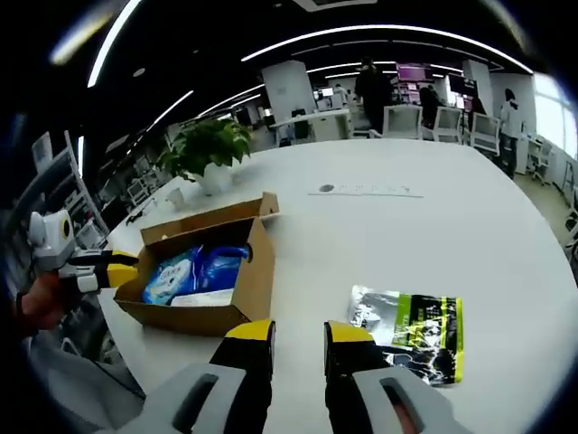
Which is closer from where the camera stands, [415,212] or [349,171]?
[415,212]

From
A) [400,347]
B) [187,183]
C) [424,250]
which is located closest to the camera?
[400,347]

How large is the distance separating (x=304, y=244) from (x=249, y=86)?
6.173m

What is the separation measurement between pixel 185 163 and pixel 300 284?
58.3 cm

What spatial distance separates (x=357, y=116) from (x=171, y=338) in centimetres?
315.7

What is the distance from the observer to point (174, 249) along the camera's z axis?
1.074 ft

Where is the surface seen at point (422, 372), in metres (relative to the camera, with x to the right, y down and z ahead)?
(0.133, 0.149, 0.130)

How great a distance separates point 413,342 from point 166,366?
1.141 feet

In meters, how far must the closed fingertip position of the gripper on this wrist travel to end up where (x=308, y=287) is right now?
0.145

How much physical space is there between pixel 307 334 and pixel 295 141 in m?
4.541

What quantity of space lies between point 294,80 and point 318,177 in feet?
17.924

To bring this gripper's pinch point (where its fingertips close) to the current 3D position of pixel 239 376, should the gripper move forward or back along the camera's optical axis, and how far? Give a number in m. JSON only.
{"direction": "back", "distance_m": 0.079}

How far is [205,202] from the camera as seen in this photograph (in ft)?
2.173

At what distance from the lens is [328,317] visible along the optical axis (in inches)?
8.83

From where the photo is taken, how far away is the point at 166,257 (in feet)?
1.122

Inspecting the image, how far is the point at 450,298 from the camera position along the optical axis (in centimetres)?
18.3

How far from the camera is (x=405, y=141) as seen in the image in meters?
0.741

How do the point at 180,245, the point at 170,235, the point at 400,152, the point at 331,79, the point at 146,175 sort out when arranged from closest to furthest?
the point at 180,245 < the point at 170,235 < the point at 400,152 < the point at 146,175 < the point at 331,79

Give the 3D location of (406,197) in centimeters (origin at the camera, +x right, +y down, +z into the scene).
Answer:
(25.0, -8.1, 38.4)

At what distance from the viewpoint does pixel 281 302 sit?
0.260 meters

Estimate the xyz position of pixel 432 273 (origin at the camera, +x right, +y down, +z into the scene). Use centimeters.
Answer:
(19.6, 5.9, 22.5)

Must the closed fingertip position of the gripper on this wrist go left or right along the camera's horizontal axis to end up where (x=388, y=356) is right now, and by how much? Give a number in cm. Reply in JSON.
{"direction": "right", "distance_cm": 8.9}

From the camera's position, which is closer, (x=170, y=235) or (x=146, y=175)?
(x=170, y=235)

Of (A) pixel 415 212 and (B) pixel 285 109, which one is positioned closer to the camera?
(A) pixel 415 212

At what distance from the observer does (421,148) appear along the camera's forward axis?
0.632 metres

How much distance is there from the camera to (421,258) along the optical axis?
25.2 cm

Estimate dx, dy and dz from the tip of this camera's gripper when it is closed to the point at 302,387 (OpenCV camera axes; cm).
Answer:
(-0.6, 11.3, 3.1)
